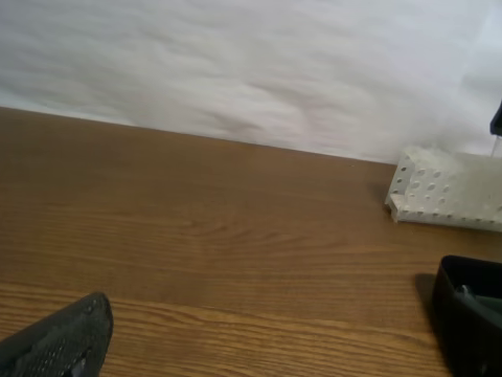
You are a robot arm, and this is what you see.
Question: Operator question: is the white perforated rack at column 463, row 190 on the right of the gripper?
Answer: Yes.

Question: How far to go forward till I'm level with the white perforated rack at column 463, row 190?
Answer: It's 355 millimetres.

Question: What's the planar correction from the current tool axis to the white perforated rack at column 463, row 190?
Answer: Go 235 millimetres right and 132 millimetres down.

